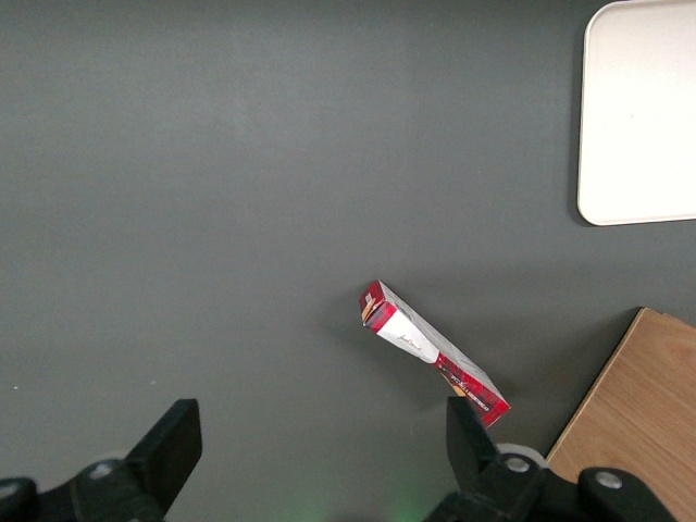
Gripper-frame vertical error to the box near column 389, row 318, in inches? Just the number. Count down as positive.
2.3
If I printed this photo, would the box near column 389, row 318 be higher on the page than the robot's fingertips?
yes
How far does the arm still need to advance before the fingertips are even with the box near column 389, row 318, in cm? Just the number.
31.5
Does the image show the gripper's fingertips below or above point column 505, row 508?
above
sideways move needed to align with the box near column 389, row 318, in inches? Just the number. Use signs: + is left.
-2.3
